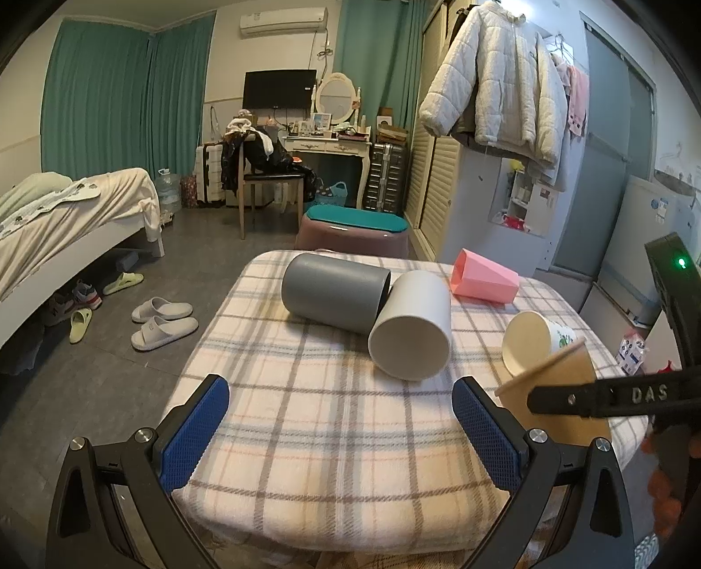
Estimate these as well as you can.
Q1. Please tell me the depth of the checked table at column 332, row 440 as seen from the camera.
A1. ~175 millimeters

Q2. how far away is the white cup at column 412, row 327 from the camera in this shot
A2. ~209 millimeters

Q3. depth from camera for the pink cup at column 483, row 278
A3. ~349 millimeters

